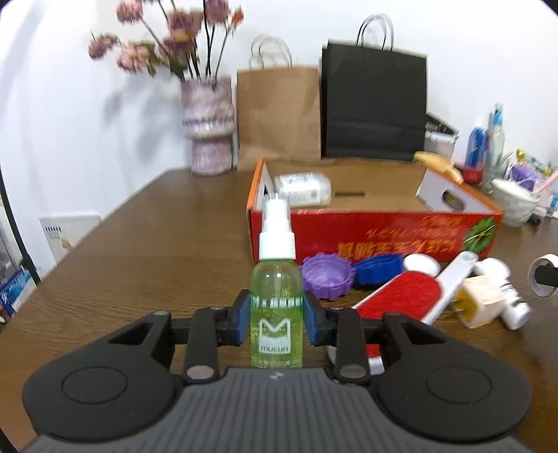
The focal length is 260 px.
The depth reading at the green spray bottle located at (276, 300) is 13.2 centimeters.
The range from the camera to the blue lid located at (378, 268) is 22.6 centimeters.
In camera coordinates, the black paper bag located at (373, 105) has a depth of 52.3 centimeters.
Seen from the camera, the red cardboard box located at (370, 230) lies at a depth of 25.4 centimeters.
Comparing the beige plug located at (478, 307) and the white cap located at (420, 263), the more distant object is the white cap.
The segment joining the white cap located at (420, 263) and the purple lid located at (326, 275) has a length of 11.3 centimeters.
